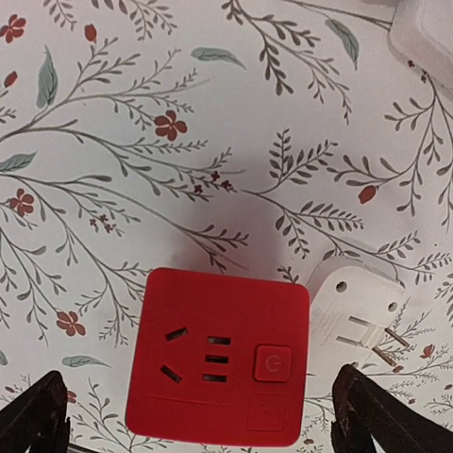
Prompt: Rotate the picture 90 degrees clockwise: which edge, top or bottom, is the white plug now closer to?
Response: Bottom.

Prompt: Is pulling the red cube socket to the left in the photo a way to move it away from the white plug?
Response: Yes.

